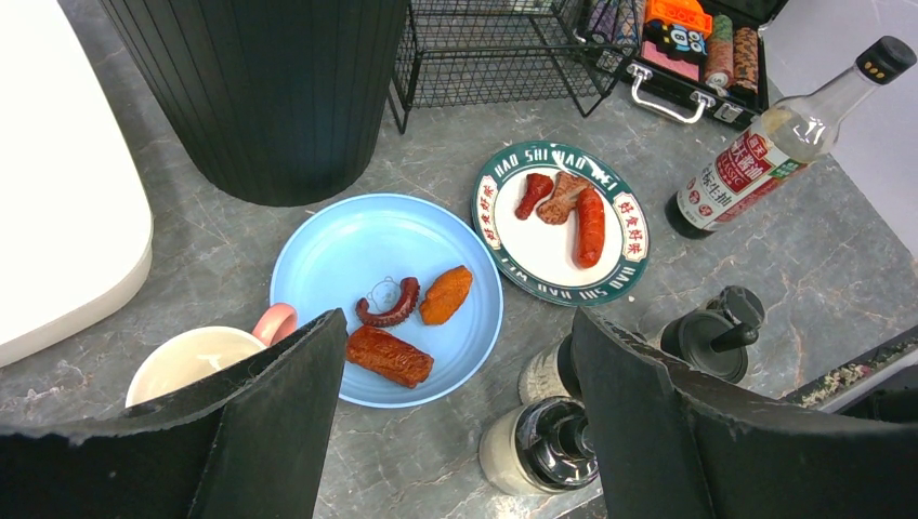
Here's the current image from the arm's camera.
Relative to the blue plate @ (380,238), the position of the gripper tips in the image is lower.
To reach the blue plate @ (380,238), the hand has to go left.
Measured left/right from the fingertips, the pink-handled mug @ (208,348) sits 160 mm left.
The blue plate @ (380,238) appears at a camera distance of 447 mm.
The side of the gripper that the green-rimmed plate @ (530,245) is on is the right.
